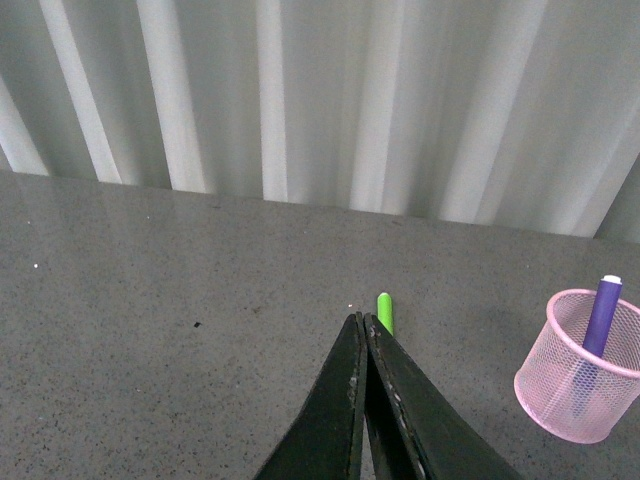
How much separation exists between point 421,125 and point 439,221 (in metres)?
0.155

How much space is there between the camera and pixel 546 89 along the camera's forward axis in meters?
0.523

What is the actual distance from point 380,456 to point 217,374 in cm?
31.6

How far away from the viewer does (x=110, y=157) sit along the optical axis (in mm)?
639

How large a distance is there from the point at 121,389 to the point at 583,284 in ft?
1.786

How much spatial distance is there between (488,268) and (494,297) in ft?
0.204

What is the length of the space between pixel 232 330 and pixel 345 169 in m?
0.333

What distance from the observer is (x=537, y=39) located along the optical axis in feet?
1.531

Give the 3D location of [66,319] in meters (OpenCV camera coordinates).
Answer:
(-0.266, 0.078, 0.415)

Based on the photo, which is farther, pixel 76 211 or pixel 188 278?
pixel 76 211

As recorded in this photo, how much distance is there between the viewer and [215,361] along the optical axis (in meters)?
0.379

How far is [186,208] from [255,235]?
138 millimetres

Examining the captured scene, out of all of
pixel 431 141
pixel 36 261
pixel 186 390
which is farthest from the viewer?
pixel 431 141

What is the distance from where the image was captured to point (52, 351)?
380 mm

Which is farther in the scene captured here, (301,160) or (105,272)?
(301,160)

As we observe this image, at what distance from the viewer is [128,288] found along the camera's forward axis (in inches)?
18.09

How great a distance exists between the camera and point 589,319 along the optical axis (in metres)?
0.335

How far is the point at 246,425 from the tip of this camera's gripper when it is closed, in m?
0.267

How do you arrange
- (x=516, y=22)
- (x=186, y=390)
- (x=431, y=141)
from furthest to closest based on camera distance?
(x=431, y=141), (x=516, y=22), (x=186, y=390)

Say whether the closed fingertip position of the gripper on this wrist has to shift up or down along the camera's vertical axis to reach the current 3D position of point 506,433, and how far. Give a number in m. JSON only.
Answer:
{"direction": "down", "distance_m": 0.136}

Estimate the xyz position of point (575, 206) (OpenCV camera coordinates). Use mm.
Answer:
(382, -58, 590)

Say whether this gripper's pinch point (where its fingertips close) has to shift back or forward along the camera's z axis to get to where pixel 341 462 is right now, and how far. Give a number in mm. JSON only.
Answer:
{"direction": "back", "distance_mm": 45}

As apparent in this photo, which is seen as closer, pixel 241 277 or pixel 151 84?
pixel 241 277

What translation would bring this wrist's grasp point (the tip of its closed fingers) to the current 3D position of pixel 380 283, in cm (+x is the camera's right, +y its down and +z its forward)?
(6.5, 2.5, 38.8)

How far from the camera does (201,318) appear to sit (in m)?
0.425

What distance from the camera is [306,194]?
25.60 inches

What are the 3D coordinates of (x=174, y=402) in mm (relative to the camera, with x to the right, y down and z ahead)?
(-125, 135, 341)
